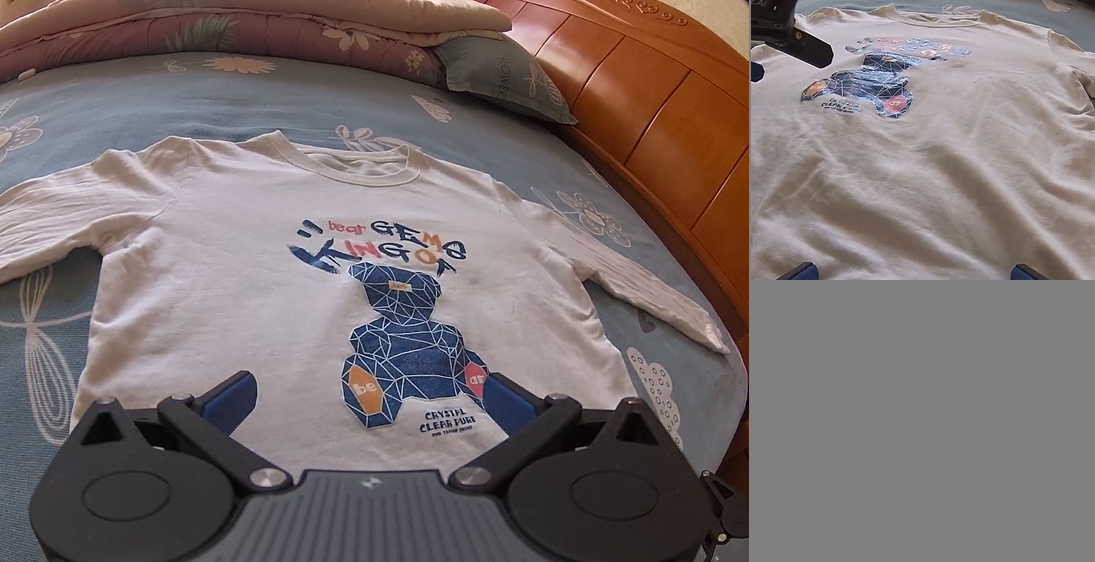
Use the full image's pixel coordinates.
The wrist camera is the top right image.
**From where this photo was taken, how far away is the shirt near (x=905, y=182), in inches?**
7.2 inches

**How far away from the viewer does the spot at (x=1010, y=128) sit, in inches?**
9.0 inches

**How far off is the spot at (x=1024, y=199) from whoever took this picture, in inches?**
6.8 inches

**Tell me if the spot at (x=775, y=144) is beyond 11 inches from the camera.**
no

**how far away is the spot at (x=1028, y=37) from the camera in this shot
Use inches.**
15.7 inches

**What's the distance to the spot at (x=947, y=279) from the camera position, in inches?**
5.4 inches

